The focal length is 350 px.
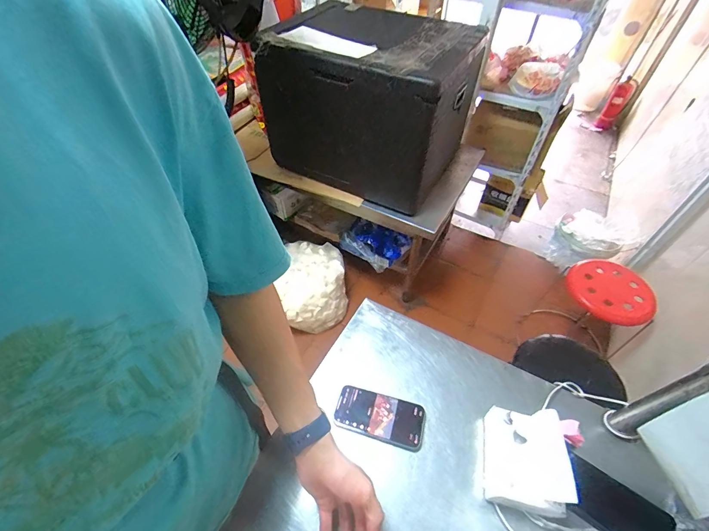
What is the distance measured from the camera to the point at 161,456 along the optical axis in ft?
0.852

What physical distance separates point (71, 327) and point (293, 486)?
1.463 feet

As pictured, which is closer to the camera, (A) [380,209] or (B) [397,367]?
(B) [397,367]

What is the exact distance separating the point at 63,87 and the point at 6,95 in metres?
0.023

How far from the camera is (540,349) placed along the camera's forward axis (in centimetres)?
105.0

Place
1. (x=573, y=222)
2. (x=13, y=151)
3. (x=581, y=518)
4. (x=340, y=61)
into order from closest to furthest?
(x=13, y=151)
(x=581, y=518)
(x=340, y=61)
(x=573, y=222)

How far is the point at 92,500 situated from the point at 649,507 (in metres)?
0.684

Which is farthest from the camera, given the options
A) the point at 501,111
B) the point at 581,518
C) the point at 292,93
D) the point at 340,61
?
the point at 501,111

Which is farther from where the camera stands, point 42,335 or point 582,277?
point 582,277

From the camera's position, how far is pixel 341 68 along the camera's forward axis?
109.7 centimetres

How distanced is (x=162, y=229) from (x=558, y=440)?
1.747ft

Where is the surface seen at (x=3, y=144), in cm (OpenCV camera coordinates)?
(-15.0, -5.1, 14.8)

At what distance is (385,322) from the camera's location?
70.4cm

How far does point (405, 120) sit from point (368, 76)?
0.167 metres

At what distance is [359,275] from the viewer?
1.801 metres

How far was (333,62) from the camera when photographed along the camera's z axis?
3.659 feet

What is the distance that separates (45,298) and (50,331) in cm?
1.9

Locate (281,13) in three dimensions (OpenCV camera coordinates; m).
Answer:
(-0.293, -1.007, 1.384)

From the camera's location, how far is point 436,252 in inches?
77.96

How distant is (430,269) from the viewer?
6.183 feet

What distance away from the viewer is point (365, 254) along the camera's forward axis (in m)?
1.585

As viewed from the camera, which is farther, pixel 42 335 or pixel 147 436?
pixel 147 436

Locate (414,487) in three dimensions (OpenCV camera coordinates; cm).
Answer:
(9.1, 33.5, 52.1)
